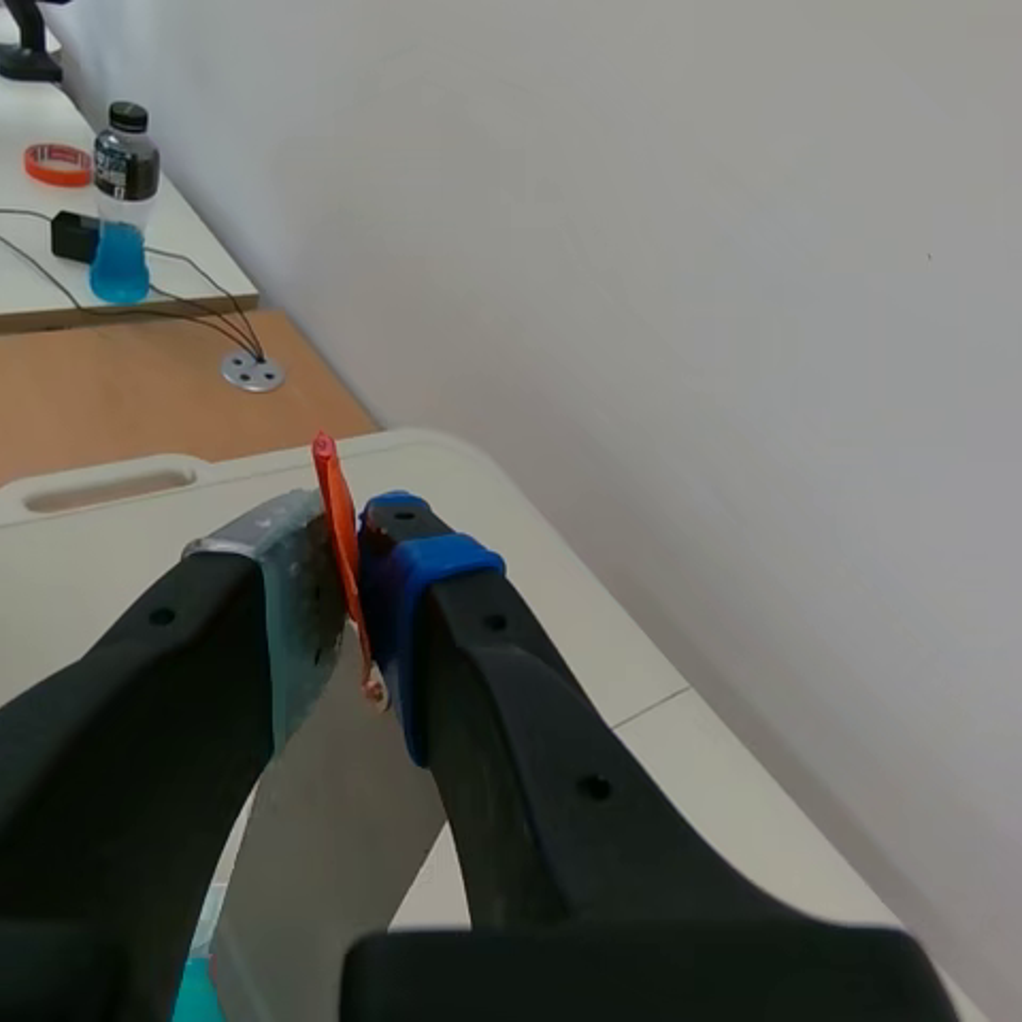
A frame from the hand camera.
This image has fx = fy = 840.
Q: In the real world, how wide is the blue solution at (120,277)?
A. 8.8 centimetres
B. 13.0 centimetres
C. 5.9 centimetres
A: C
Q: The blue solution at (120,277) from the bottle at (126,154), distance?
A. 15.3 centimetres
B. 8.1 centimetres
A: A
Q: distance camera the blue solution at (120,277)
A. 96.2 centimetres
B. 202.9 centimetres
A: A
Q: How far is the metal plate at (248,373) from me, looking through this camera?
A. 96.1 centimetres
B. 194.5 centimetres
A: A
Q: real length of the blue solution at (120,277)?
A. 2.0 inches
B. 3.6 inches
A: B
